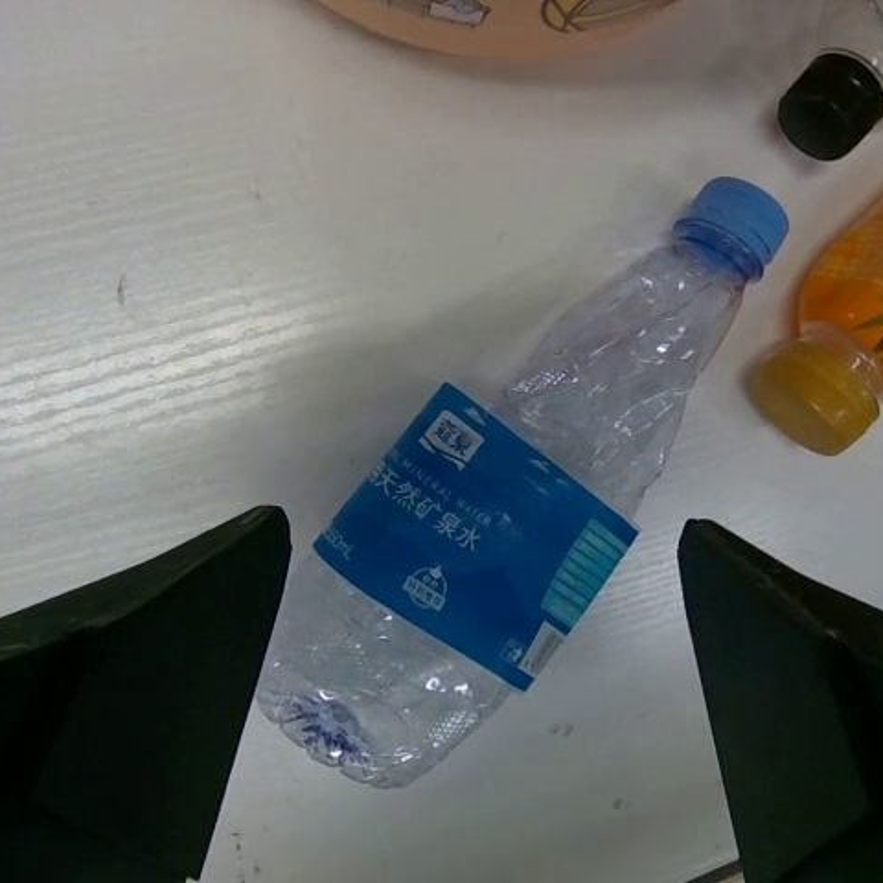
Give the pixel coordinates of a blue-labelled bottle. Answer: <482, 534>
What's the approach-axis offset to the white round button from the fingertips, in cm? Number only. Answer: No white round button in view.
